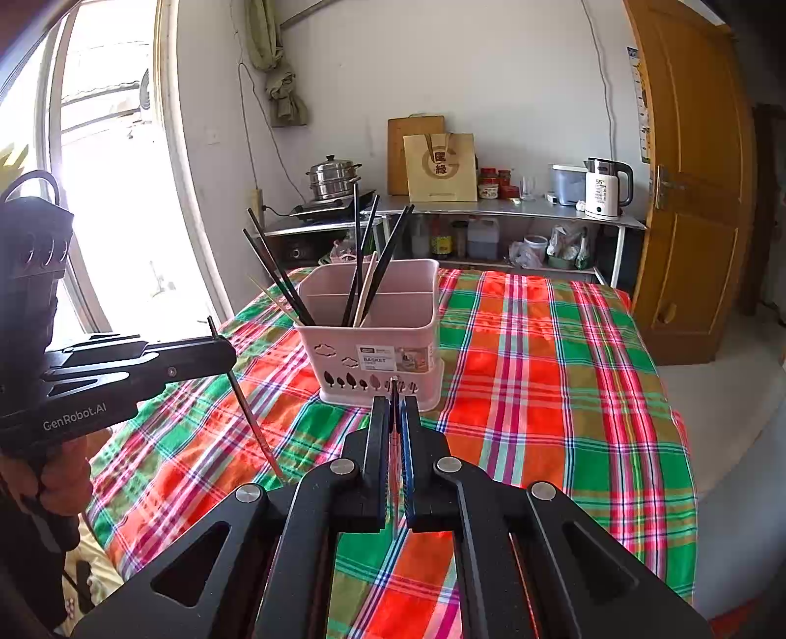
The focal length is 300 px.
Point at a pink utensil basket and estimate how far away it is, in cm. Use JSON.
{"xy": [353, 363], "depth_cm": 31.3}
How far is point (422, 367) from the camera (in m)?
0.297
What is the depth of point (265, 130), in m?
1.297
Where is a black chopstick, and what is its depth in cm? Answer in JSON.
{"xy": [399, 227], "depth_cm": 27.9}
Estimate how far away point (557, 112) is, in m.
1.018
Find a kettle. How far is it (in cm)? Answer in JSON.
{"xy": [602, 196], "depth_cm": 83.9}
